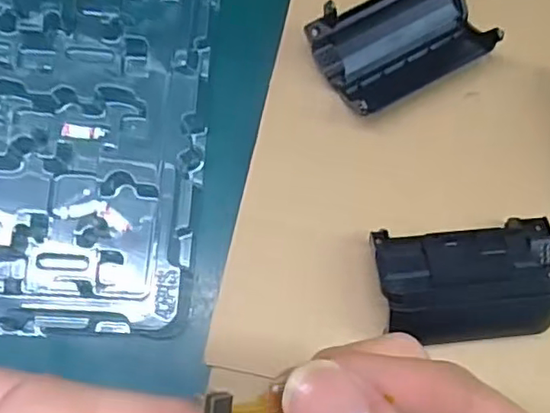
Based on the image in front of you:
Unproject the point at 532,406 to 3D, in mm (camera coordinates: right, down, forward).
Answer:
(106, 82, 237)

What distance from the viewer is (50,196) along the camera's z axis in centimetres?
26.9

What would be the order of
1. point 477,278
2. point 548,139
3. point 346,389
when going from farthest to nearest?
point 548,139, point 477,278, point 346,389

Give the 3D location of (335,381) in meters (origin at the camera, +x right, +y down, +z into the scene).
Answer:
(0.013, 0.036, 0.123)

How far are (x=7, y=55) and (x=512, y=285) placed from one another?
0.784ft

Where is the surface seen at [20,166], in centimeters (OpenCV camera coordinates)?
(-10.8, -1.6, 27.3)

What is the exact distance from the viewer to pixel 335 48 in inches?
10.39

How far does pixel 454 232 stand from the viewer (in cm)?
23.8

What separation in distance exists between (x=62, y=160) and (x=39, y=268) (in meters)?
0.05

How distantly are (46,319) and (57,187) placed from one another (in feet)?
0.19

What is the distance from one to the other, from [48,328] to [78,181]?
0.06m

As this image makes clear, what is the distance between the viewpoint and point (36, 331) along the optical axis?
0.26m

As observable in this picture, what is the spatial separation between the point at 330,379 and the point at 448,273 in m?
0.12

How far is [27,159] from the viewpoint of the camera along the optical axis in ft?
0.89

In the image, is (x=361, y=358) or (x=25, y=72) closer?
(x=361, y=358)

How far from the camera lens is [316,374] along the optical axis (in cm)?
12.3

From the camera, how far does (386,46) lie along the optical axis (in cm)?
26.9

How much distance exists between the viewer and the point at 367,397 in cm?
12.4

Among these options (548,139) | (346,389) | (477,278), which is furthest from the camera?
(548,139)

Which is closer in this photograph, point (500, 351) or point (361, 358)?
point (361, 358)

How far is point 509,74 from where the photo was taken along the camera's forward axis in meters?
0.27

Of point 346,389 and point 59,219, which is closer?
point 346,389

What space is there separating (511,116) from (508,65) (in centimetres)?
2.4
